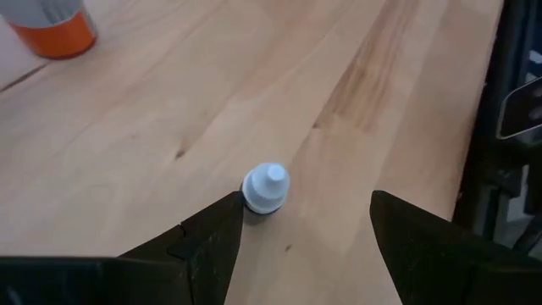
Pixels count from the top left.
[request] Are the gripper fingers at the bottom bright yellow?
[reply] No, they're black.
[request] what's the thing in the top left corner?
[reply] bottom of an orange and grey cylindrical object
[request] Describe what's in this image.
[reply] A small pale object with a round knob on top sits on a wooden surface near two black gripper fingers, with part of an orange and grey object behind it and dark equipment off to the right.
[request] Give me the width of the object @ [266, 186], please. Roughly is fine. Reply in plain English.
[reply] The width of the object @ [266, 186] is 0.02 metres.
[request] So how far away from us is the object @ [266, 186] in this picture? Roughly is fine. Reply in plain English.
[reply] The object @ [266, 186] lies at roughly 0.11 metres from the camera.
